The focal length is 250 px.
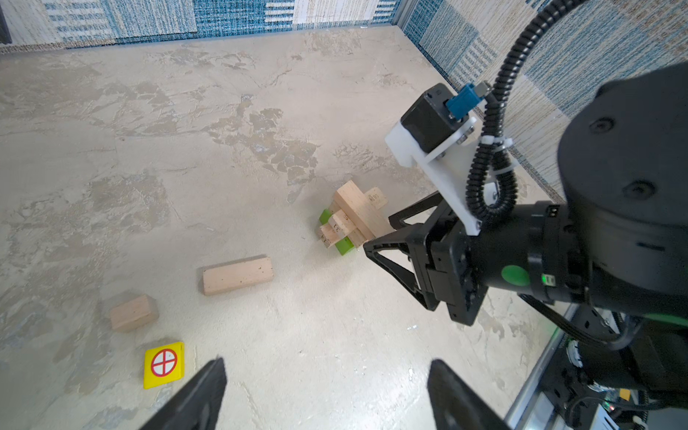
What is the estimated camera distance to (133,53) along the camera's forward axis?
36.6 centimetres

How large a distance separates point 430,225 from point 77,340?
0.33 m

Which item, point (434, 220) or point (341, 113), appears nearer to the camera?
point (434, 220)

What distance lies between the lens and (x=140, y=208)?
0.926ft

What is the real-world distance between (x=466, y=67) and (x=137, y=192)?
0.76 meters

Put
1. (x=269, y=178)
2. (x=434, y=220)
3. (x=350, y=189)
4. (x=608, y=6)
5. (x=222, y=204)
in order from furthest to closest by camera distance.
(x=608, y=6) → (x=269, y=178) → (x=222, y=204) → (x=350, y=189) → (x=434, y=220)

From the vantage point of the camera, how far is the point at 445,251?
16.6cm

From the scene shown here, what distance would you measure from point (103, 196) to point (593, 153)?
41.4 centimetres

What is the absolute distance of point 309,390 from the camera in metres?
0.27

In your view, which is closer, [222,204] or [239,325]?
[239,325]

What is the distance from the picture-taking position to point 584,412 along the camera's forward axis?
1.215 ft

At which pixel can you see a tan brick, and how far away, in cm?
[237, 275], 27.9 cm

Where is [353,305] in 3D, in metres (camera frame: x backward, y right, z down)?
(-0.328, 0.011, 0.109)

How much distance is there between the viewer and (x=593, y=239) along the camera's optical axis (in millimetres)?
110

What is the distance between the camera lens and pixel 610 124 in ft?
0.33

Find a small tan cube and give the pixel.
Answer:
[134, 312]

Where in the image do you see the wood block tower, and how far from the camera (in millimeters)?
(351, 219), 270 millimeters

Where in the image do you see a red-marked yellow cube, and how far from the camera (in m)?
(163,365), 0.221 m

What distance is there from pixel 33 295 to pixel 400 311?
396mm

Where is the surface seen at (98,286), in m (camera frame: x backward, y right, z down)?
(-0.240, -0.252, 0.068)

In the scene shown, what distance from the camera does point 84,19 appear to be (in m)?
0.34
